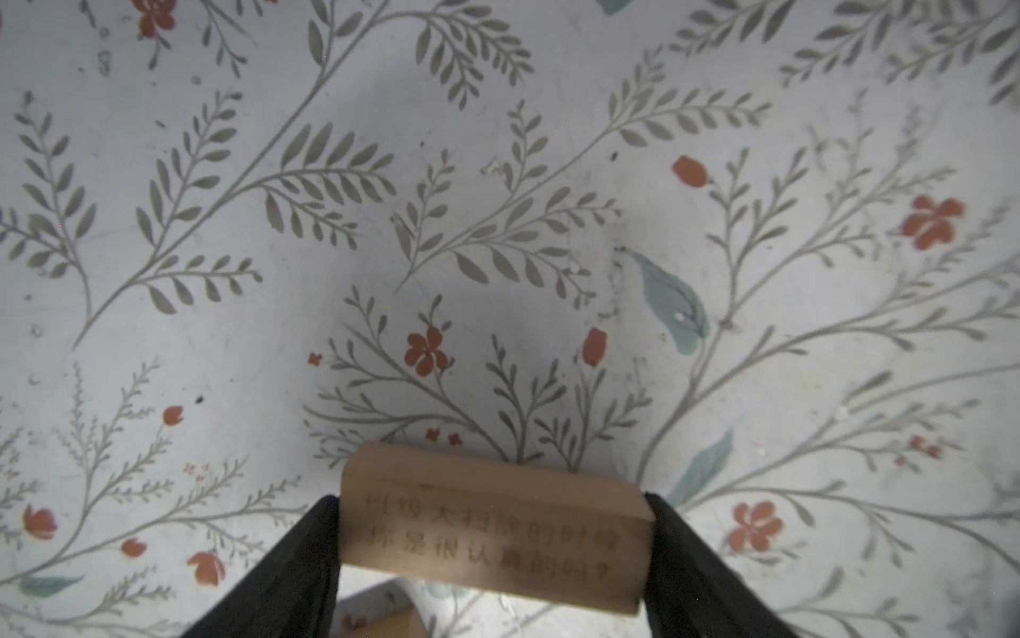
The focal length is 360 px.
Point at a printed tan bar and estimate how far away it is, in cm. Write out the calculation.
Position in the image: (494, 526)
Edges: (340, 499), (650, 552)
Span in pixels = √((650 − 340)² + (552 − 499)²) = 314 px
Actual span ≈ 7.3 cm
Distance from the camera = focal length × actual span ÷ span in pixels = 360 × 7.3 ÷ 314 = 8.4 cm
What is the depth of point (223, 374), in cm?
10.6
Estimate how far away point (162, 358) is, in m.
0.107
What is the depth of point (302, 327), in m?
0.104
